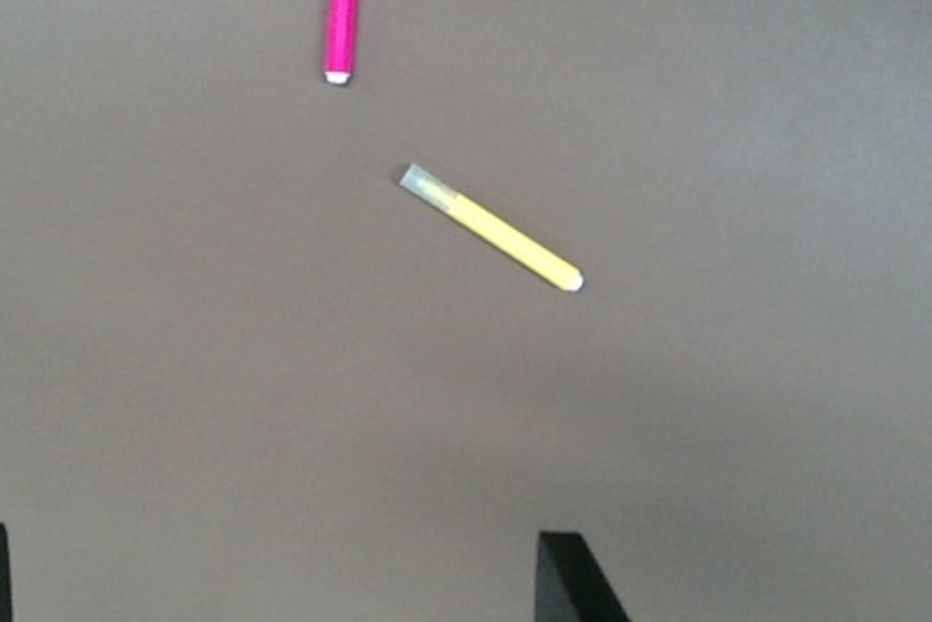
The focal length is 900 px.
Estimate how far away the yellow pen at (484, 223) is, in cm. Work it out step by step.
Actual size ~ 13.6 cm
Endpoints: (404, 172), (581, 287)
Apparent size = sqrt((581 - 404)**2 + (287 - 172)**2) = 211 px
Depth = focal length * actual size / apparent size = 900 * 13.6 / 211 = 58.0 cm
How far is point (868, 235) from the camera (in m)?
0.569
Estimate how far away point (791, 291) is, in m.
0.577
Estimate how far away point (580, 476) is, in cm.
60.2
